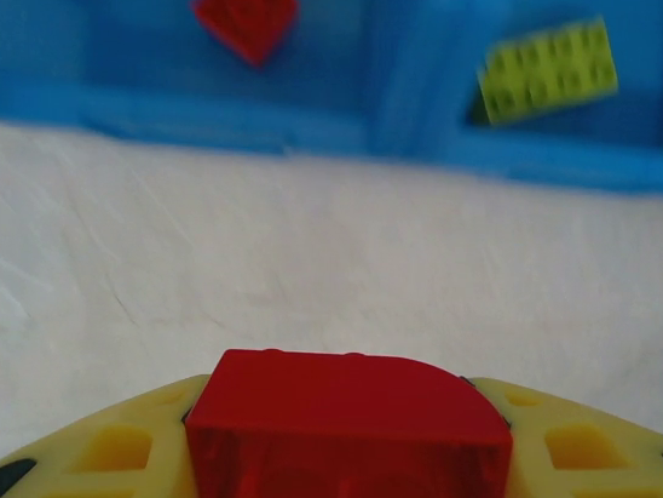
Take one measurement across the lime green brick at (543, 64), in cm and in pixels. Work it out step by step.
Actual size ≈ 3.4 cm
Opposite edges: (536, 33), (555, 108)
Apparent size = √((555 - 536)² + (108 - 33)²) = 77 px
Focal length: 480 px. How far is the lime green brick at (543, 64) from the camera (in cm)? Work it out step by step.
Depth = focal length × actual size / apparent size = 480 × 3.4 / 77 = 21.2 cm
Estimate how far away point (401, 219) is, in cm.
23.0
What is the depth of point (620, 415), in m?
0.245
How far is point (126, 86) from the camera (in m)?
0.214
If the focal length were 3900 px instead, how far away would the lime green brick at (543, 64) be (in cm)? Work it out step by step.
Depth = focal length × actual size / apparent size = 3900 × 3.4 / 77 = 172.2 cm
